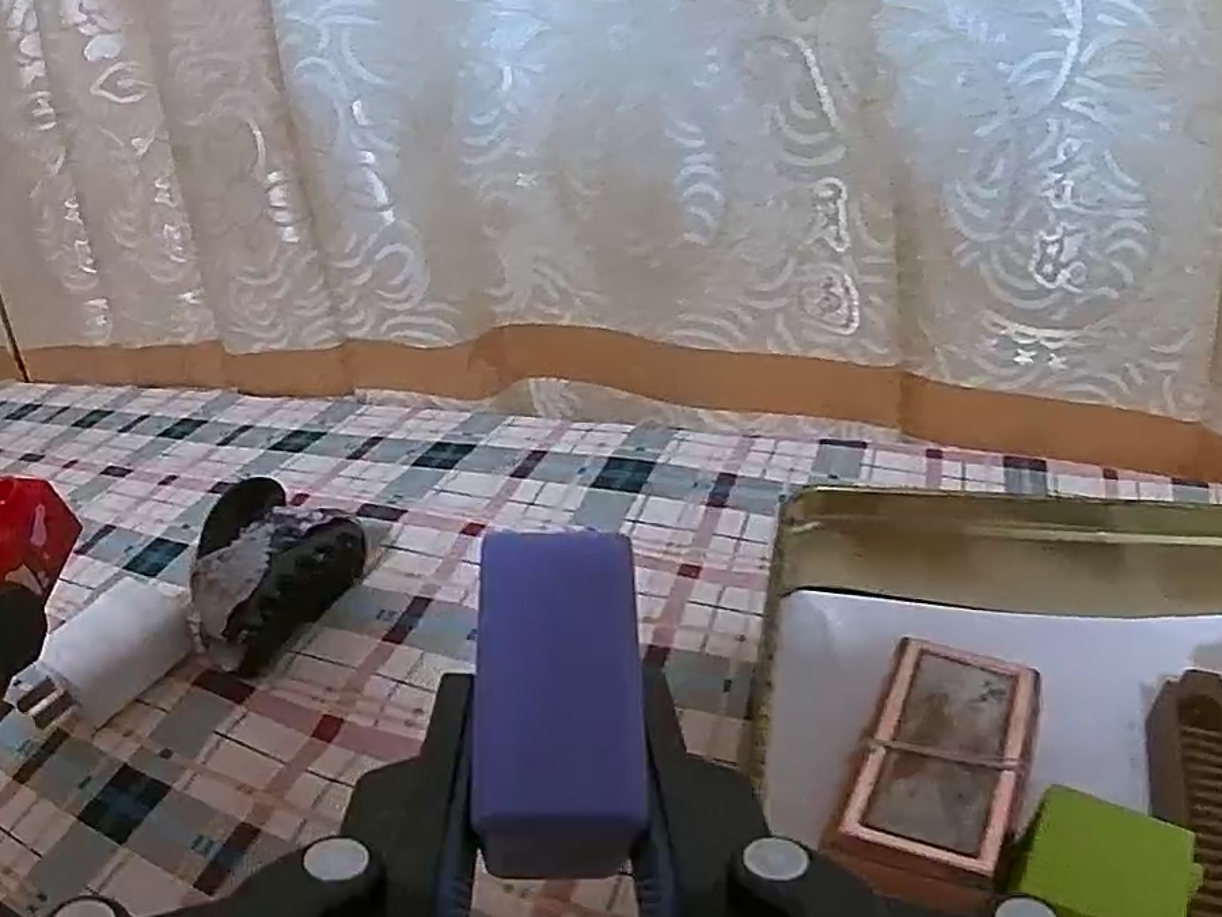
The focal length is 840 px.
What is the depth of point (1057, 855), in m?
0.13
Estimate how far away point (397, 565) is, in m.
0.31
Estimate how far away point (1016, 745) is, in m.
0.17
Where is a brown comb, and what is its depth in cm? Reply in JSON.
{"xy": [1195, 758], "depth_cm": 15.8}
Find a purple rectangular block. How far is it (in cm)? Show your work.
Pixel: (561, 746)
Opposite edges: (473, 704), (641, 704)
Span in pixels = 641 − 473 = 168 px
Real span ≈ 1.9 cm
Depth = focal length × real span ÷ span in pixels = 840 × 1.9 ÷ 168 = 9.5 cm
